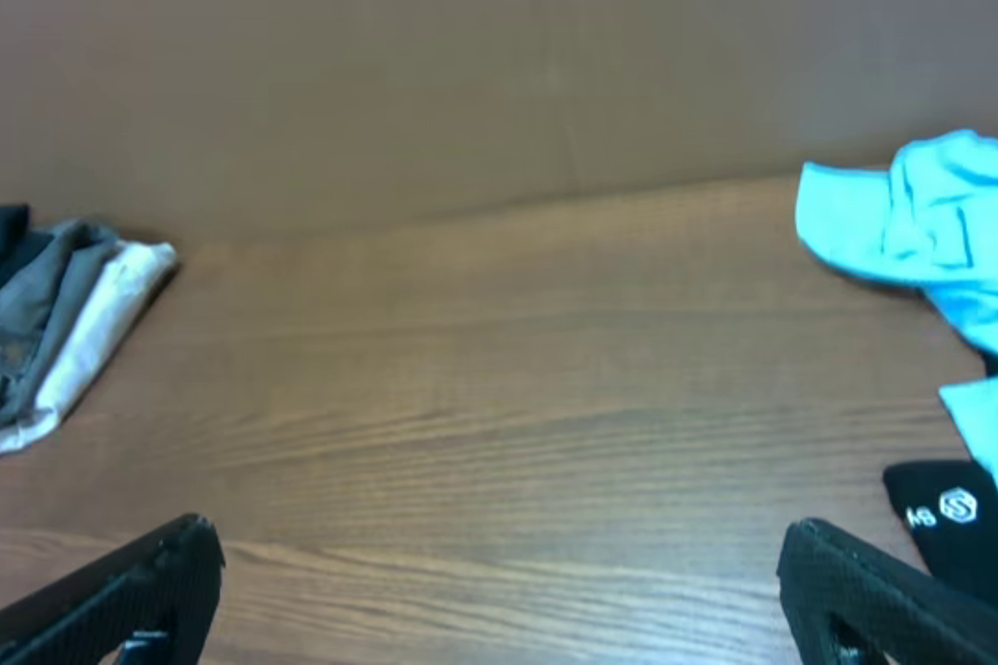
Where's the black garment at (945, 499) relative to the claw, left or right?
Right

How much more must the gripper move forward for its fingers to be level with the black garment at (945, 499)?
Around 8.1 inches

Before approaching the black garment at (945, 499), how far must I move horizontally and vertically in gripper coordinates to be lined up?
Right 10.2 inches; down 6.4 inches

